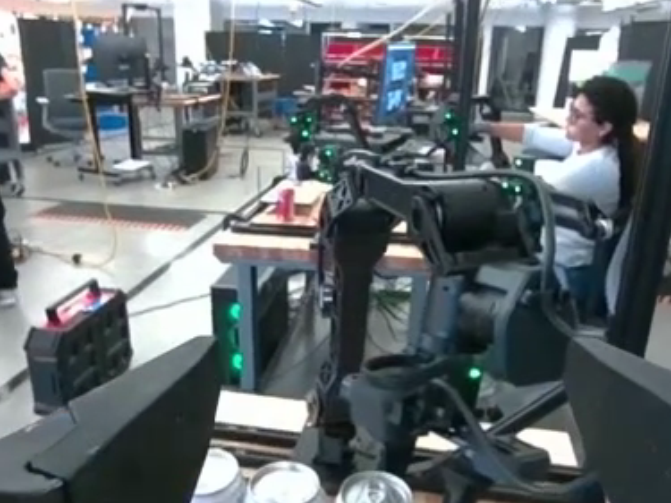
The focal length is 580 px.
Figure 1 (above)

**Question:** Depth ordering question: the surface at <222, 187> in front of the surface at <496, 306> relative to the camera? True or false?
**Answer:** false

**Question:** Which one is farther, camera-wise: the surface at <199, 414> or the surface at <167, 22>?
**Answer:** The surface at <167, 22>, I'd say.

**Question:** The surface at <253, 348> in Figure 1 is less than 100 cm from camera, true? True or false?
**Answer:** false

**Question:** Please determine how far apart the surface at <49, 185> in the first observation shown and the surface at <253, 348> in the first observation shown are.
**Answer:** It's about 473 cm.

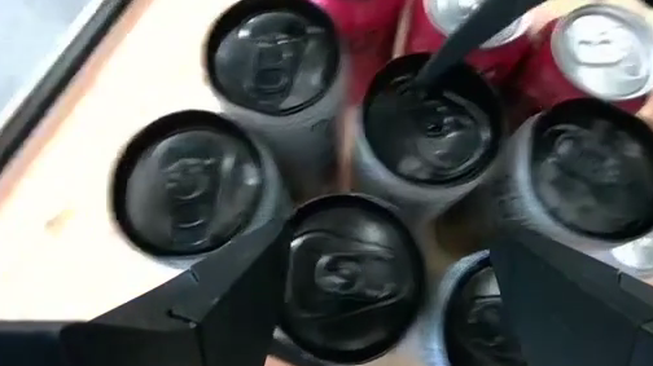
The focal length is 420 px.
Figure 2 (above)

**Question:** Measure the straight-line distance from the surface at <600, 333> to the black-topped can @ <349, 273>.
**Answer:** Around 8 cm, point to point.

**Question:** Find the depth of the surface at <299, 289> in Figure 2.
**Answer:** The surface at <299, 289> in Figure 2 sits about 14 cm away.

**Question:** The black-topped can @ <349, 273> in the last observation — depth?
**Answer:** 14 cm.

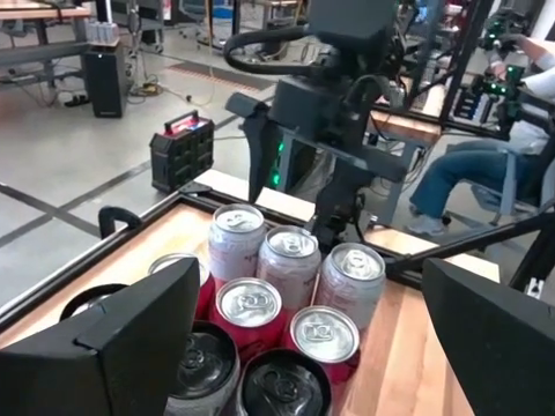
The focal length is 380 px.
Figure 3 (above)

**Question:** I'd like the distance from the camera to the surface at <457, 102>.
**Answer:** It's about 183 cm away.

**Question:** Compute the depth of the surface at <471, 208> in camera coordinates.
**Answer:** Approximately 266 cm.

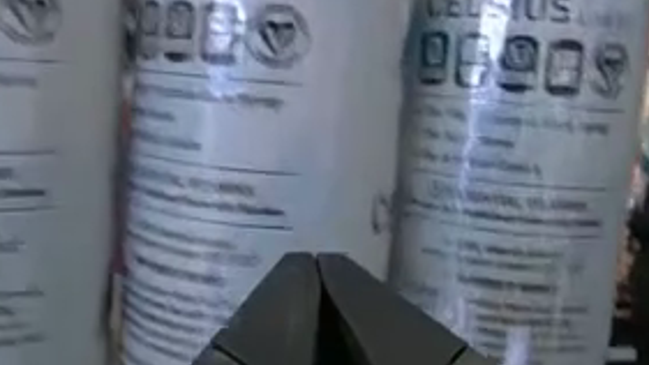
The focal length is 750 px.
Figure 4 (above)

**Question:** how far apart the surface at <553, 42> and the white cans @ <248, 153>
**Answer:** Close to 7 cm.

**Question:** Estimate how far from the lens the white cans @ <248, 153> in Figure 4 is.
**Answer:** 14 cm, roughly.

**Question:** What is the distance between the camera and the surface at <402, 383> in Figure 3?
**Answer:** 56 cm, roughly.

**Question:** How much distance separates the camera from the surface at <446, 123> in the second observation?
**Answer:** Depth: 15 cm.

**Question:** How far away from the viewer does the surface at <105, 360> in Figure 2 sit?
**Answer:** About 4 cm from the camera.

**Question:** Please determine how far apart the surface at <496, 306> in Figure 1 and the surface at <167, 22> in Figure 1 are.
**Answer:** Close to 589 cm.

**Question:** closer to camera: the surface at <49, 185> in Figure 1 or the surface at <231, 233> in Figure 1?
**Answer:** The surface at <231, 233> in Figure 1 is the nearer one.

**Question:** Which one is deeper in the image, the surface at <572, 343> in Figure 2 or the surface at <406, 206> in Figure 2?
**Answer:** The surface at <406, 206> in Figure 2 is the farther one.

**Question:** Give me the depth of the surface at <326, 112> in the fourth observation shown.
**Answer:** Roughly 14 cm.

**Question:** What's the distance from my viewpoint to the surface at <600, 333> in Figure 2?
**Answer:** 6 cm from the camera.

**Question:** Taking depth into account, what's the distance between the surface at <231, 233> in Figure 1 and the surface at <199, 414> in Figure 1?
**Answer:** Roughly 195 cm in a straight line.

